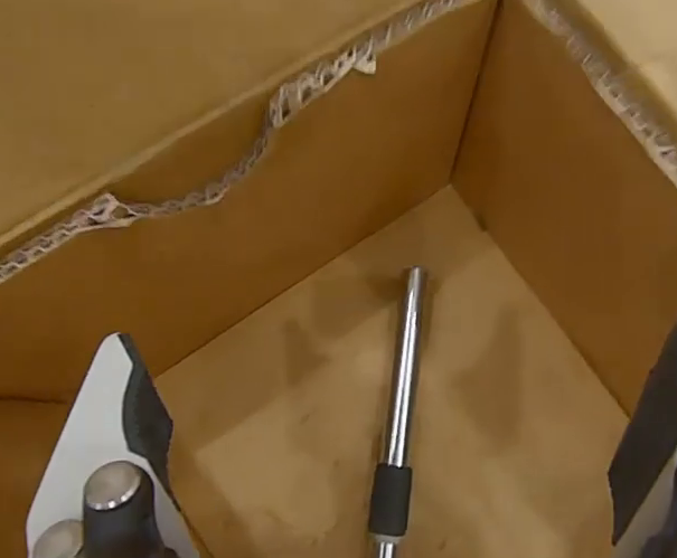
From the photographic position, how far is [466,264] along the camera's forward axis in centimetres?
29.5

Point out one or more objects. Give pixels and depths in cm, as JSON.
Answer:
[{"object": "metal rod", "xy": [404, 394], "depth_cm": 27.0}]

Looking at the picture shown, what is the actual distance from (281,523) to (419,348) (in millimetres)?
109

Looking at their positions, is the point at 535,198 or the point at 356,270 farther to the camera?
the point at 356,270

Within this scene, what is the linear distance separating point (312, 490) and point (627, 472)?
0.21 metres

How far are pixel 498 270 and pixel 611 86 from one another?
150 millimetres

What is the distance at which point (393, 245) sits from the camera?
0.30 metres

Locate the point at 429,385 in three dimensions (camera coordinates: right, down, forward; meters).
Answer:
(0.046, 0.060, 0.283)

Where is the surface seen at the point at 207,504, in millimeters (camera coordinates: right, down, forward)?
(-65, 115, 282)

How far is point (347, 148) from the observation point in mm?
210

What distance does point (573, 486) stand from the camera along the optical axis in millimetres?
264

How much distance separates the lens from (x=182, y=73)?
0.15m

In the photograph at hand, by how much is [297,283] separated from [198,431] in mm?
89

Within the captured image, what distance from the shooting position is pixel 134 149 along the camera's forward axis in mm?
161

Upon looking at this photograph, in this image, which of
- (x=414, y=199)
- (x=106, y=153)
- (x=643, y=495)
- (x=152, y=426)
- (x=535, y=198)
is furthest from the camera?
(x=414, y=199)

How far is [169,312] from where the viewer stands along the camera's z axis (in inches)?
9.67

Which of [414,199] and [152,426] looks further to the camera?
[414,199]

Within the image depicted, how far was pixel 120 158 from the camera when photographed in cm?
16.1
